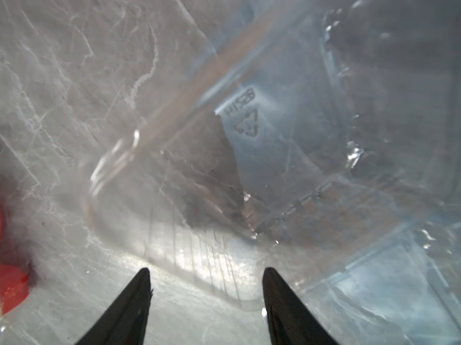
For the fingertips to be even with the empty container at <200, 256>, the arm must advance 2.4 centimetres.
